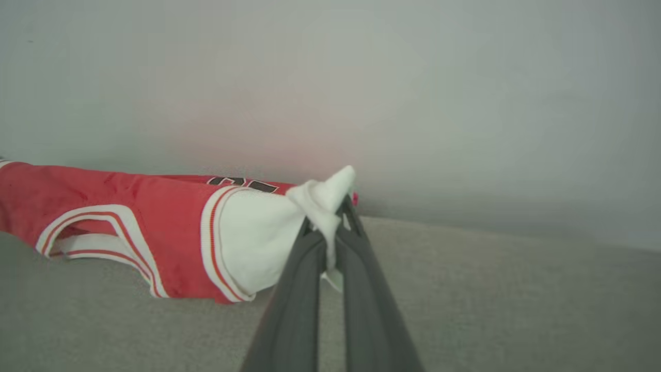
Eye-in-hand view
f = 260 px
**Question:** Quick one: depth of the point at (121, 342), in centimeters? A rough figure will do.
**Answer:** Depth: 18cm.

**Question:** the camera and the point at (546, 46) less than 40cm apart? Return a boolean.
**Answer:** true

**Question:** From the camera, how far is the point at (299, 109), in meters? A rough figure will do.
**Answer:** 0.30m, roughly.

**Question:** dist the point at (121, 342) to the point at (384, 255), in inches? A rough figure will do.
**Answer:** They're about 9in apart.

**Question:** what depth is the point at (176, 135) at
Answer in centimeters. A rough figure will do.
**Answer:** About 37cm from the camera.

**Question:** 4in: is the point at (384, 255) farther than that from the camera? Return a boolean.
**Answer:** true

